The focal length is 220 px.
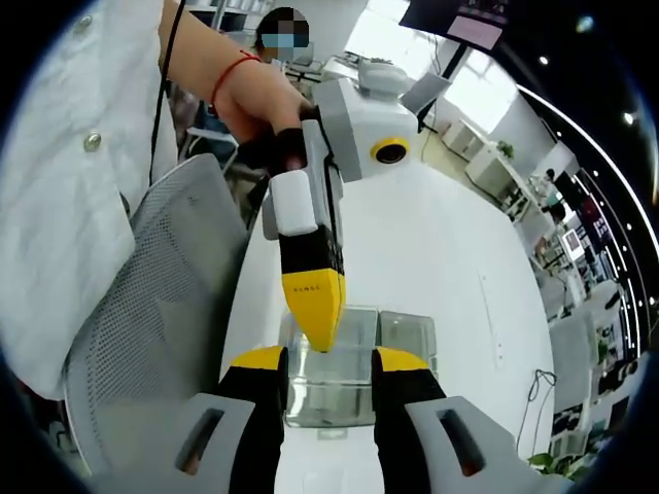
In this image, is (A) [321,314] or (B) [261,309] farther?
(B) [261,309]

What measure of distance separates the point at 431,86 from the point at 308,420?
102.6cm

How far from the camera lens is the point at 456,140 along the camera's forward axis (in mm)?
3562

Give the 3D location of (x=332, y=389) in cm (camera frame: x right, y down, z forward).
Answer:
(0.2, 18.5, 25.0)

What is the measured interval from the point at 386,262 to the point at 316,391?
10.22 inches

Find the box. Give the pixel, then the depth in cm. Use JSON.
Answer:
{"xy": [407, 333], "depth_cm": 30.5}

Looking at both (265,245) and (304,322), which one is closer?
(304,322)

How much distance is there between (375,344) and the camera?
0.891 feet

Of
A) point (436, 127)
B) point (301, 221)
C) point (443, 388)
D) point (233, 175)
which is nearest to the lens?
point (301, 221)

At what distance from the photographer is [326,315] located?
0.11 m

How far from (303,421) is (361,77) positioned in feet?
1.13

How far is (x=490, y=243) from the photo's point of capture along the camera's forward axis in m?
0.64

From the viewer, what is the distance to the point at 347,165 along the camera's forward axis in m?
0.15

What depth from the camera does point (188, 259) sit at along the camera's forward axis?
0.719 ft

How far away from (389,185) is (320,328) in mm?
525

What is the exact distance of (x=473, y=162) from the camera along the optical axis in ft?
10.07

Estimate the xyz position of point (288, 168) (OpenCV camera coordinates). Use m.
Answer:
(-0.022, -0.044, 0.106)

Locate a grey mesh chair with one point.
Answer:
(155,289)

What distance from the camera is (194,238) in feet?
0.73
